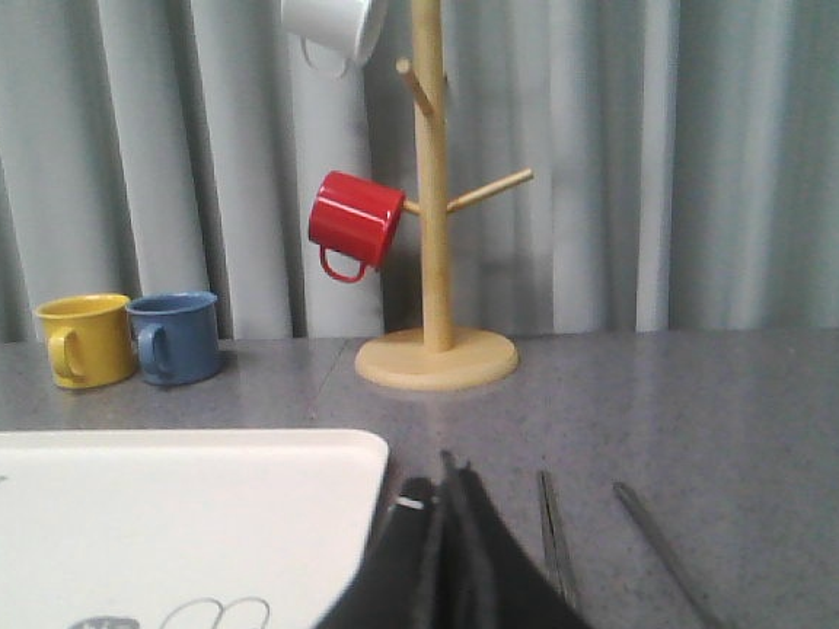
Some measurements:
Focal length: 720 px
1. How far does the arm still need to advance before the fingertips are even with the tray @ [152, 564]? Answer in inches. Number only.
8.0
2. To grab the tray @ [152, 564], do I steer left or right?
left
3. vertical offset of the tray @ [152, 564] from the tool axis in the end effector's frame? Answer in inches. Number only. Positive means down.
6.6
